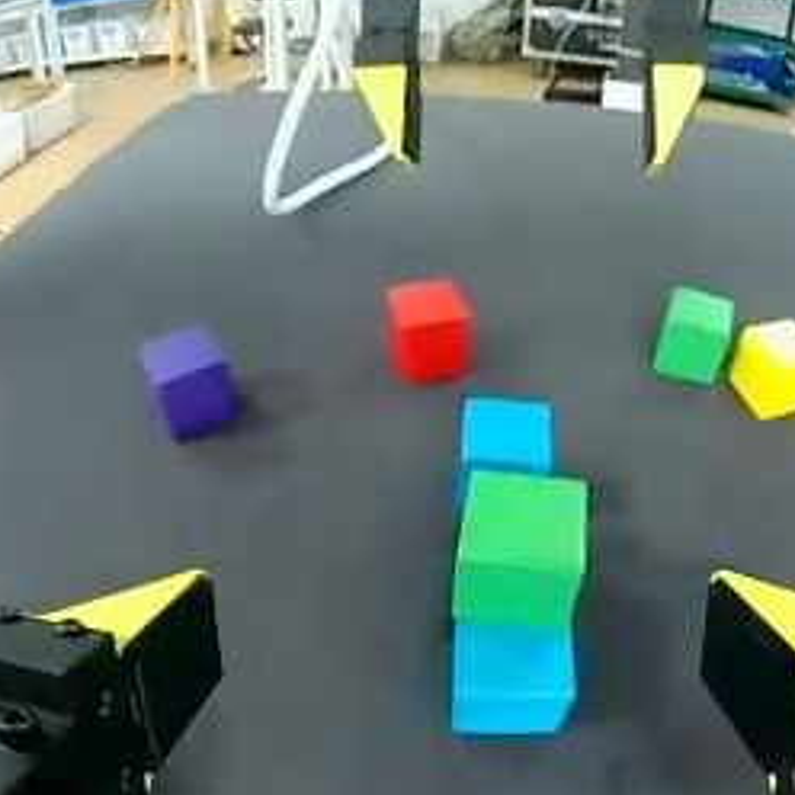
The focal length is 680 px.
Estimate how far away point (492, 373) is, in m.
0.302
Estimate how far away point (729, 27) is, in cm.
371.9
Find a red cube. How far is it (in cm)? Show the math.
Pixel: (424, 312)
Opposite edges: (426, 283), (433, 379)
Size in the image = sqrt((433 - 426)^2 + (379 - 283)^2) = 96 px
Real size: about 4.2 cm
Depth = focal length * real size / size in the image = 680 * 4.2 / 96 = 29.8 cm
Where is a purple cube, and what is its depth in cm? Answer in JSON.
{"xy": [184, 367], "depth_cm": 24.4}
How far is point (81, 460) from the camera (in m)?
0.237
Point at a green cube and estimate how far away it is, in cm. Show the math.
Pixel: (517, 575)
Opposite edges: (460, 544), (584, 557)
Size in the image = sqrt((584 - 460)^2 + (557 - 544)^2) = 125 px
Real size: about 2.9 cm
Depth = focal length * real size / size in the image = 680 * 2.9 / 125 = 15.8 cm
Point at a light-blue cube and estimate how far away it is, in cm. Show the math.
Pixel: (504, 434)
Opposite edges: (463, 451), (552, 451)
Size in the image = 552 - 463 = 89 px
Real size: about 3.0 cm
Depth = focal length * real size / size in the image = 680 * 3.0 / 89 = 22.9 cm
